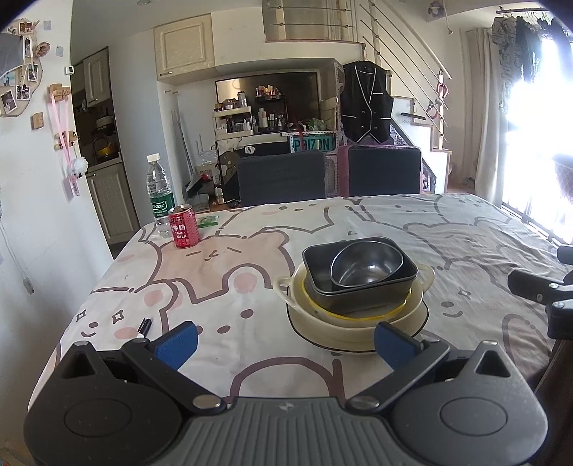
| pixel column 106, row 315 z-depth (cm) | 42 |
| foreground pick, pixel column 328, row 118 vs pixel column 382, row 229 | pixel column 382, row 229 |
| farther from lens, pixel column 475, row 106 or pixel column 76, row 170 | pixel column 475, row 106 |
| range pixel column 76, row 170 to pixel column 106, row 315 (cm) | 88 |
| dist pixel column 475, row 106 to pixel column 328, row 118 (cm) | 197 |
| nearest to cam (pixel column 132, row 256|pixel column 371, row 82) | pixel column 132, row 256 |
